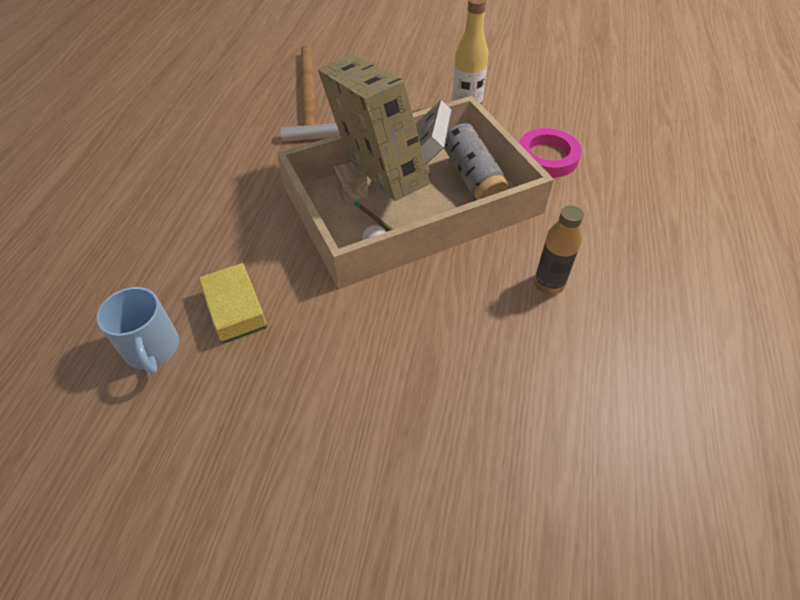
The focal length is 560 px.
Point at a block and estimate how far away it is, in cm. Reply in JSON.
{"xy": [350, 182], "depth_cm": 95.2}
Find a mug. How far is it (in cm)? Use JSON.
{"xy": [143, 340], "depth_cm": 73.9}
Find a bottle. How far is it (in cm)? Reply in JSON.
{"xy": [471, 56], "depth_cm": 100.1}
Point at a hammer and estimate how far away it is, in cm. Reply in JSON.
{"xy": [308, 107], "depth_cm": 111.3}
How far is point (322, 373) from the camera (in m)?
0.779
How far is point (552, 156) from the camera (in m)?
1.059
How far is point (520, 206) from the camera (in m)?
0.922
